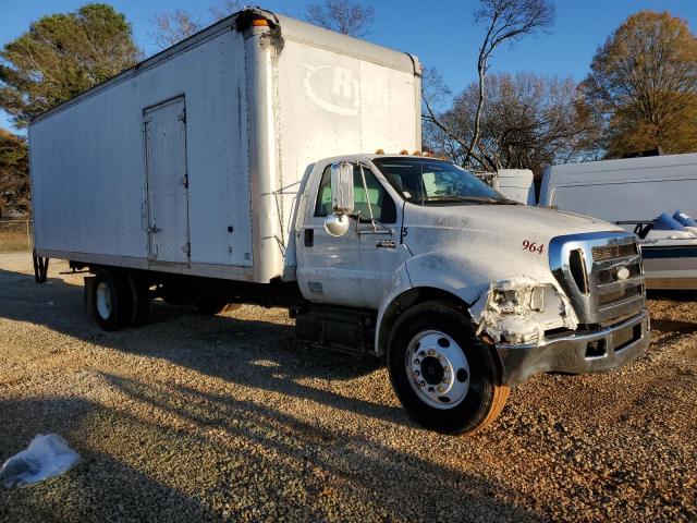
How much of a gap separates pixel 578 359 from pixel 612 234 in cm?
107

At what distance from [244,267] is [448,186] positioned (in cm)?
221

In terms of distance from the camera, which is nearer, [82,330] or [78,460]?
[78,460]

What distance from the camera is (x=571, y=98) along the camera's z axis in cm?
3172

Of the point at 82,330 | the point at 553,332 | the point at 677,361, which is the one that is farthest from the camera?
the point at 82,330

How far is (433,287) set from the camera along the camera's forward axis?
4.27m

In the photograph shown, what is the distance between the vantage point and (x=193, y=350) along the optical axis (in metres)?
7.06

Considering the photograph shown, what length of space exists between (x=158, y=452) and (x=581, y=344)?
3066 millimetres

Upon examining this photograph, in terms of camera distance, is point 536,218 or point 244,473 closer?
point 244,473

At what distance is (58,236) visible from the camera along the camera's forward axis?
32.7 ft

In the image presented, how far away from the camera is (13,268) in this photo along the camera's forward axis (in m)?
19.4

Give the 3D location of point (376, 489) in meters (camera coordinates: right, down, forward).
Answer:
(0.17, 1.39, 3.42)

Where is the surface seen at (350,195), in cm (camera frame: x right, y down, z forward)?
(1, -56, 477)

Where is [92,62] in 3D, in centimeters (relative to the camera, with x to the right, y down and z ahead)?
(-1522, -1179, 3319)

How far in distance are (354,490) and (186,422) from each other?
5.89 ft

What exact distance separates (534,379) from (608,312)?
154 centimetres

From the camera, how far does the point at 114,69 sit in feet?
105

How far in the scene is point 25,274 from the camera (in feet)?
57.8

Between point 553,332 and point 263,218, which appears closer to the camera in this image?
point 553,332

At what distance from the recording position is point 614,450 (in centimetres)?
384

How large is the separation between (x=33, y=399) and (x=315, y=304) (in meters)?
2.78

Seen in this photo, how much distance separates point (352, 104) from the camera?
244 inches

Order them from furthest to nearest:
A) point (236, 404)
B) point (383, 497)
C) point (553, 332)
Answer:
1. point (236, 404)
2. point (553, 332)
3. point (383, 497)
